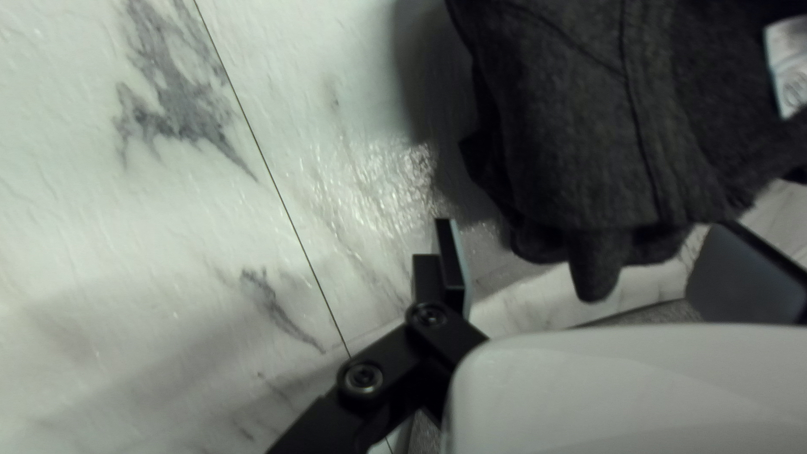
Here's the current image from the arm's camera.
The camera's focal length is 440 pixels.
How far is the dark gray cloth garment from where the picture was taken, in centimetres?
16.4 centimeters
